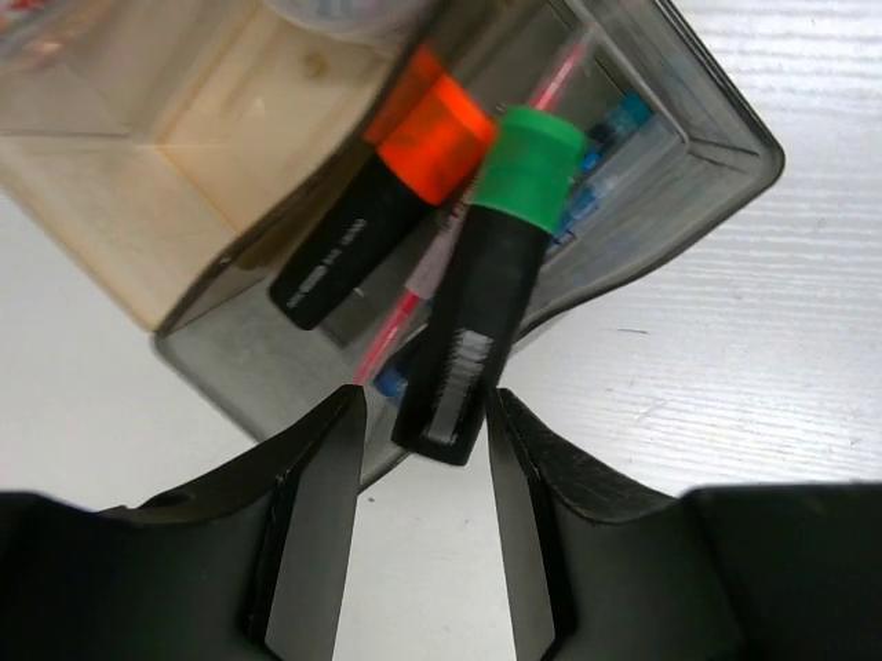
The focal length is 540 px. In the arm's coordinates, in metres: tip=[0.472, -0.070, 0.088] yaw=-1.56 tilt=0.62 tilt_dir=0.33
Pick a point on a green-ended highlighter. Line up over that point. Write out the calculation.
Green-ended highlighter: at (531, 164)
Going straight down, the gripper lands at: (431, 384)
Offset right in the image ≈ 0.025 m
Offset up in the image ≈ 0.062 m
Image right, in the arm's axes = (cos(yaw), sin(yaw)) = (cos(-1.56), sin(-1.56)) = (0.011, -1.000)
Image up, in the arm's axes = (-sin(yaw), cos(yaw)) = (1.000, 0.011)
Move = offset right × image right + offset up × image up = 0.025 × (0.011, -1.000) + 0.062 × (1.000, 0.011) = (0.062, -0.024) m
Target = tip + move = (0.472, -0.070) + (0.062, -0.024) = (0.534, -0.094) m
Distance to move = √(0.062² + (-0.024)²) = 0.066 m
Lined up to begin with (within 0.02 m)? 0.066 ≥ 0.02, so no
